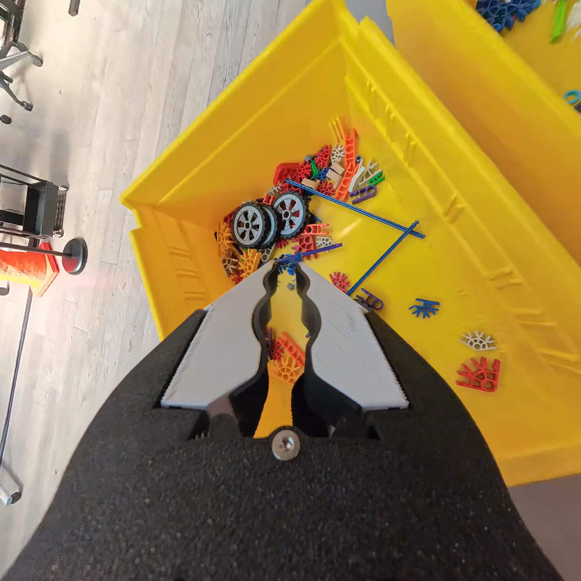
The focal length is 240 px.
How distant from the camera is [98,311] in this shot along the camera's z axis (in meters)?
1.491

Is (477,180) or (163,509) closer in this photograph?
(163,509)

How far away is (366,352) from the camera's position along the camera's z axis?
79 mm

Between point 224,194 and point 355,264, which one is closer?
point 355,264

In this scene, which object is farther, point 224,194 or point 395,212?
point 224,194

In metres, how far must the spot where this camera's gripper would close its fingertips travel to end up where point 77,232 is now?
2.099

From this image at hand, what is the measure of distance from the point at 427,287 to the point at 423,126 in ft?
0.382

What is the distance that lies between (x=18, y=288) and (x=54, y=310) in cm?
56.7

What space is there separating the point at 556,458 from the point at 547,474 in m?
0.010

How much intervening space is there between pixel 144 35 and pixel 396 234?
2199 millimetres

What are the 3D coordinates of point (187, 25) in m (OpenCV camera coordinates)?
(-0.565, -1.453, 1.337)

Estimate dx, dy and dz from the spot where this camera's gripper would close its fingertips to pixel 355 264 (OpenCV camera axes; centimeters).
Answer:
(5.9, -0.9, 6.8)

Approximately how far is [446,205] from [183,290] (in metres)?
0.202

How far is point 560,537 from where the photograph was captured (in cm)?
16.0

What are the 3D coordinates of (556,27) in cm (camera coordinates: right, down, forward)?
(18.8, -18.6, 17.2)

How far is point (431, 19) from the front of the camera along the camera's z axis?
13.4cm

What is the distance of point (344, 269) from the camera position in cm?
22.4

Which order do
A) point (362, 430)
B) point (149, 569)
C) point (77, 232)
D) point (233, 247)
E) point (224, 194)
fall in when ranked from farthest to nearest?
point (77, 232)
point (233, 247)
point (224, 194)
point (362, 430)
point (149, 569)

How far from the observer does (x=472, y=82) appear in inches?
5.17

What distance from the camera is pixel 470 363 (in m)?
0.183

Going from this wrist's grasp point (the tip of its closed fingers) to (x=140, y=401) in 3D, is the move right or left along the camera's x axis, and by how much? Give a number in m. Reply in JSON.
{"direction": "left", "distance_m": 0.040}

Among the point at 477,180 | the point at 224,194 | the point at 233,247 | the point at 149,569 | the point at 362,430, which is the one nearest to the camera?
the point at 149,569

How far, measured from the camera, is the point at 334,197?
0.753 ft

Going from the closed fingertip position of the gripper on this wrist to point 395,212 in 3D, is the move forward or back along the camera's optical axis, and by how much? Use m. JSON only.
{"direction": "forward", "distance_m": 0.059}

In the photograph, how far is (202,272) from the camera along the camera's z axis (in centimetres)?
23.9

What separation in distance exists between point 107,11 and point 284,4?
1491mm

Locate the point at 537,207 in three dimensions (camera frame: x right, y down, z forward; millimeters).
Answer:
(142, -48, 140)
